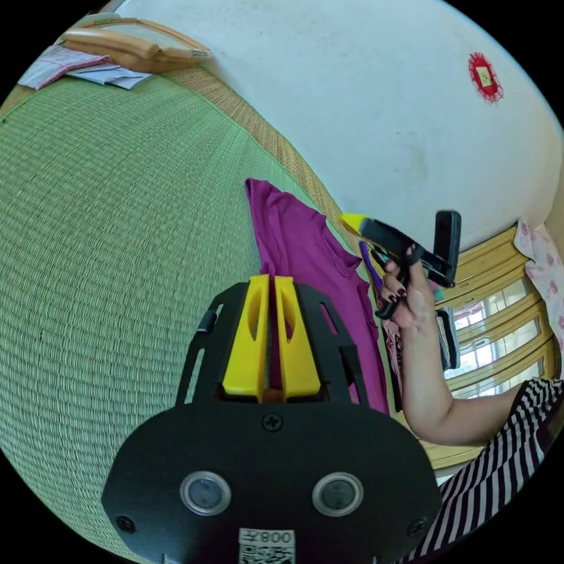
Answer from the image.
Do you think pixel column 295, row 174 or pixel column 197, row 132 is closer to the camera?
[A] pixel column 295, row 174
[B] pixel column 197, row 132
[B]
What is the depth value of pixel column 306, row 191?
[A] 820 millimetres
[B] 499 millimetres
[B]
From this vantage point, how far off is pixel column 171, row 304?
[A] 65 millimetres
[B] 122 millimetres
[C] 228 millimetres
[D] 35 millimetres
[B]
I'd like the distance from the camera to pixel column 134, row 376.
[A] 83 millimetres
[B] 164 millimetres
[A]
How far do you reckon pixel column 295, row 174 is from pixel column 134, row 376?
[A] 553 millimetres
[B] 386 millimetres
[A]
camera to pixel column 138, row 339 distance pls
[A] 95 millimetres
[B] 53 millimetres
[A]
Compute the depth of pixel column 254, row 349 in camera coordinates.
[A] 75 millimetres
[B] 248 millimetres
[C] 137 millimetres
[D] 42 millimetres
[A]
Next, the distance between pixel column 197, row 132 and pixel column 138, row 339.
[A] 397 millimetres
[B] 556 millimetres
[C] 283 millimetres
[D] 780 millimetres
[C]
